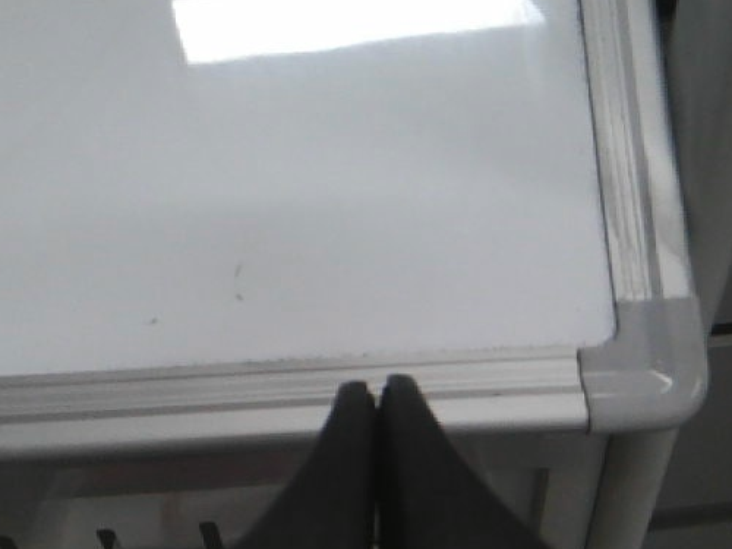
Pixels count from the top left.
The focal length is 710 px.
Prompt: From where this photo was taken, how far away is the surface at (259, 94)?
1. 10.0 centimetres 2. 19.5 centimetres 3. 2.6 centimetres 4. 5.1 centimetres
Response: 2

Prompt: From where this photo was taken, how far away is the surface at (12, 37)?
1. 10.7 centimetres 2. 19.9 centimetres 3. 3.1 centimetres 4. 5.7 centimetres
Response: 2

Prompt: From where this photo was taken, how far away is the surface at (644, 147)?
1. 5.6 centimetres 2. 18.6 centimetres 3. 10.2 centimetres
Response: 2

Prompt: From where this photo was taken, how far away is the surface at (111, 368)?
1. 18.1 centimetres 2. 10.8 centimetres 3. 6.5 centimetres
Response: 1

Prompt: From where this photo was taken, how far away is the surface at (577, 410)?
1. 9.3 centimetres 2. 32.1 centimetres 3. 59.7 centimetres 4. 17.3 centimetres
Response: 4

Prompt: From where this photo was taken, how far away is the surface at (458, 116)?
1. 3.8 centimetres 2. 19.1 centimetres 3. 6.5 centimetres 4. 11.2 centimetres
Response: 2

